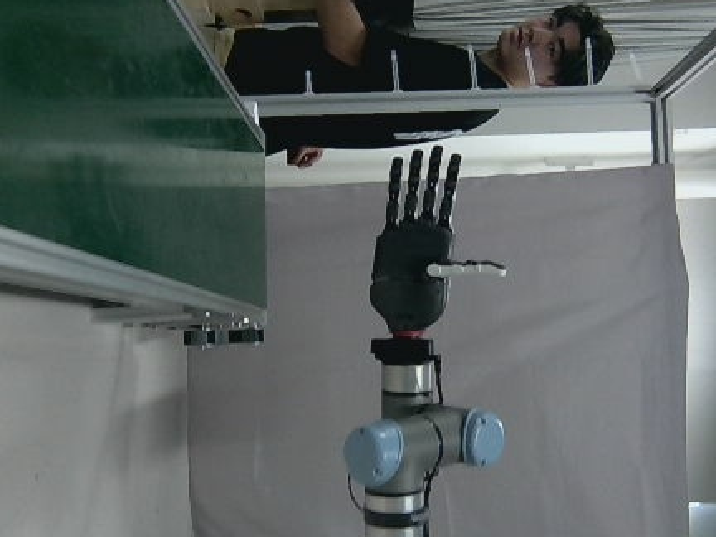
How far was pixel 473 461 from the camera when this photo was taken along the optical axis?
100.9 centimetres

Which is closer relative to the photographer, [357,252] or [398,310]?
[398,310]

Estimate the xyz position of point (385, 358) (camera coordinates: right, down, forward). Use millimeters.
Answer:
(39, 128, 1076)

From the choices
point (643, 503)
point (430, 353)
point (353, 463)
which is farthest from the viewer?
point (643, 503)

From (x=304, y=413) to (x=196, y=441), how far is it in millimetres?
214

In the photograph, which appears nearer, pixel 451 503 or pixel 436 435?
pixel 436 435

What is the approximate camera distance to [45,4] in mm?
458

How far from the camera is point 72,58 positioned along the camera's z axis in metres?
0.495

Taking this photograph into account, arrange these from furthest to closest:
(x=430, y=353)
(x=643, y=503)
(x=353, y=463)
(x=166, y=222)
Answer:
(x=643, y=503) → (x=430, y=353) → (x=353, y=463) → (x=166, y=222)

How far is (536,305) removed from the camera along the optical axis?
1.455 m

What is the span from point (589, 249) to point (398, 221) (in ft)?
1.461

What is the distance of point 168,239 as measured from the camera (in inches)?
27.44

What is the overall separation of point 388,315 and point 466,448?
21.9cm

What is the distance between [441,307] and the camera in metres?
1.106

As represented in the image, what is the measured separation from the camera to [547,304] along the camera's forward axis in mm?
1453

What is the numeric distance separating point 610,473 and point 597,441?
0.064 meters

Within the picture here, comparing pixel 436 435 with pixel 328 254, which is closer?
pixel 436 435

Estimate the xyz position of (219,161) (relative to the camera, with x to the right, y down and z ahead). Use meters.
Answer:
(-0.162, -0.125, 0.908)

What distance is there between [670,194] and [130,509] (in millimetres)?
1111

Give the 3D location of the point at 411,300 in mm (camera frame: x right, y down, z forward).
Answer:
(77, 46, 1086)

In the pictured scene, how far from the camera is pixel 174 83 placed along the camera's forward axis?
725 mm

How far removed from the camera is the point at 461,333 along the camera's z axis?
146.6 centimetres

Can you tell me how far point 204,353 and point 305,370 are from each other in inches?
7.82
